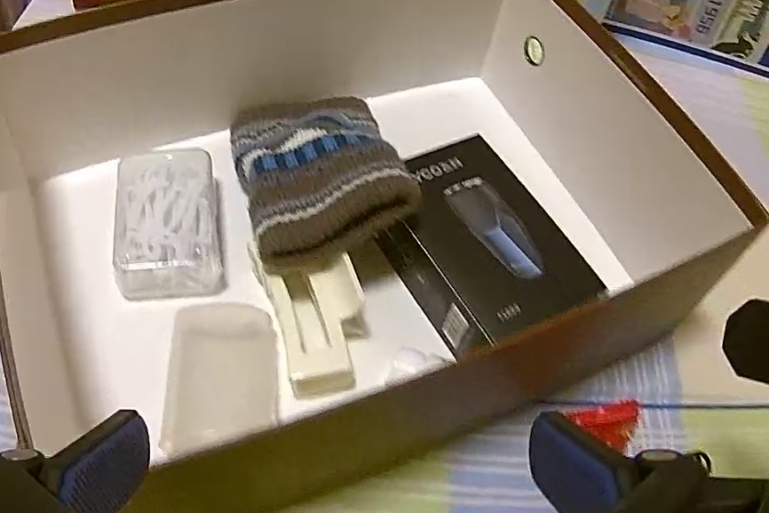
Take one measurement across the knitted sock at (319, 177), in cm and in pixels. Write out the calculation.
Actual size ~ 8.2 cm
Opposite edges: (248, 197), (398, 156)
Apparent size = sqrt((398 - 248)**2 + (197 - 156)**2) = 156 px
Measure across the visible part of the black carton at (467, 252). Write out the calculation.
Actual size ~ 8.8 cm
Opposite edges: (411, 292), (537, 203)
Apparent size = sqrt((537 - 411)**2 + (292 - 203)**2) = 154 px
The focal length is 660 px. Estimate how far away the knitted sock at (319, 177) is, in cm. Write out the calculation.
Depth = focal length * actual size / apparent size = 660 * 8.2 / 156 = 34.7 cm
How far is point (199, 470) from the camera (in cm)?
20.1
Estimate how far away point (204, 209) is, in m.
0.36
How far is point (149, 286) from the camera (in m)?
0.34
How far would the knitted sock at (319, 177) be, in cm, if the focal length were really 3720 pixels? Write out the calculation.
Depth = focal length * actual size / apparent size = 3720 * 8.2 / 156 = 195.5 cm
